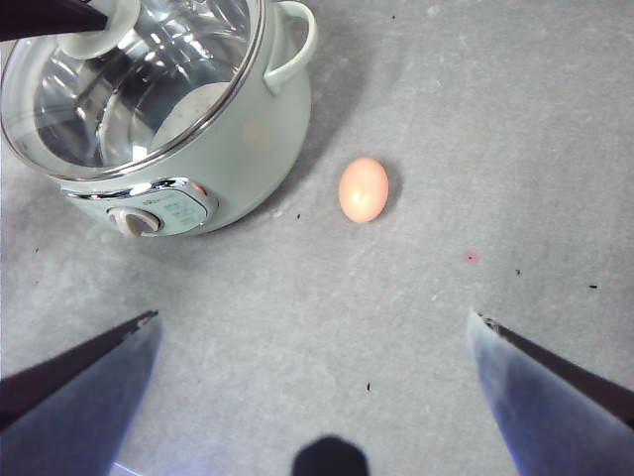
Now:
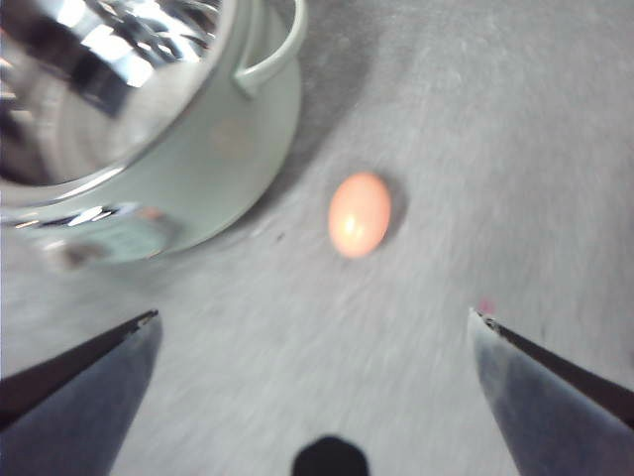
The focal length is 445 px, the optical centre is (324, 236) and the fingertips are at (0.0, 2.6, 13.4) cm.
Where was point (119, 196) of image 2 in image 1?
[170, 172]
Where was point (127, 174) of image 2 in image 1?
[177, 153]
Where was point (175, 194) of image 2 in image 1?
[217, 172]
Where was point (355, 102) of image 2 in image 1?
[355, 108]
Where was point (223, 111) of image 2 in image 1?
[254, 106]
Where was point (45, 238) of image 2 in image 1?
[107, 208]
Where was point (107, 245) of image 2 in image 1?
[161, 215]
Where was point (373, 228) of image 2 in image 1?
[375, 198]
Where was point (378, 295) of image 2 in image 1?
[382, 254]
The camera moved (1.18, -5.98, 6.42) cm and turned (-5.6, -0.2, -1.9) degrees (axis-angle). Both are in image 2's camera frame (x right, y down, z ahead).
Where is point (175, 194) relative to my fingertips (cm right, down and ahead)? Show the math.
Match in image 1: (217, 172)
Lens distortion: small
Corrected for the turn = (217, 172) rotated by (5.6, 0.2, 1.9) degrees = (220, 123)
Shift in y = 123 − 194 = -71 px
Pixels from centre = 123 − 236 = -113 px
Depth = (focal length × move down − pixels from centre × move ahead) ÷ shift = (445 × (-5.98) − (-113) × 6.42) ÷ (-71) = (-2661.1 − (-725.46)) ÷ (-71) = -1935.64 ÷ (-71) = 27.3 cm
Right of the camera = (x − centre x) × depth ÷ focal length = (175 − 324) × 27.3 ÷ 445 = -9.1 cm
Down from the camera = (y − centre y) × depth ÷ focal length = (194 − 236) × 27.3 ÷ 445 = -2.6 cm
From the fingertips = (right, down, depth) − fingertips = (-9.1, -2.6, 27.3) − (0.0, 2.6, 13.4) = (-9.1, -5.2, 13.9) cm
Between the fingers? no
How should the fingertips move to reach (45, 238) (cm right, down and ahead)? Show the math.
Match in image 1: (107, 208)
Lens distortion: small
Corrected for the turn = (107, 208) rotated by (5.6, 0.2, 1.9) degrees = (108, 157)
Shift in y = 157 − 238 = -81 px
Pixels from centre = 157 − 236 = -79 px
Depth = (focal length × move down − pixels from centre × move ahead) ÷ shift = (445 × (-5.98) − (-79) × 6.42) ÷ (-81) = (-2661.1 − (-507.18)) ÷ (-81) = -2153.92 ÷ (-81) = 26.6 cm
Right of the camera = (x − centre x) × depth ÷ focal length = (45 − 324) × 26.6 ÷ 445 = -16.7 cm
Down from the camera = (y − centre y) × depth ÷ focal length = (238 − 236) × 26.6 ÷ 445 = 0.1 cm
From the fingertips = (right, down, depth) − fingertips = (-16.7, 0.1, 26.6) − (0.0, 2.6, 13.4) = (-16.7, -2.5, 13.2) cm
Between the fingers? no
